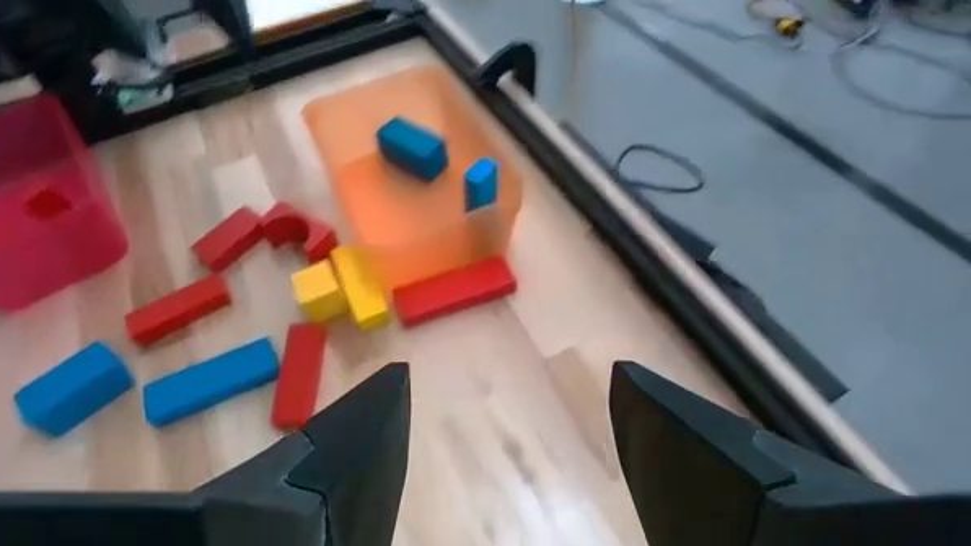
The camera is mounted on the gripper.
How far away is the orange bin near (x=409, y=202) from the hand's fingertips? 36.9 centimetres
